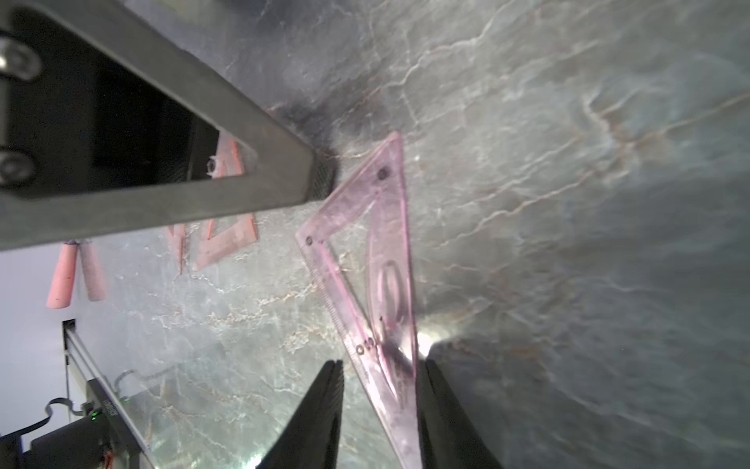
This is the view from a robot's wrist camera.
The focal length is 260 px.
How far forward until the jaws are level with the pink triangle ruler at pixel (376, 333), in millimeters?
17mm ahead.

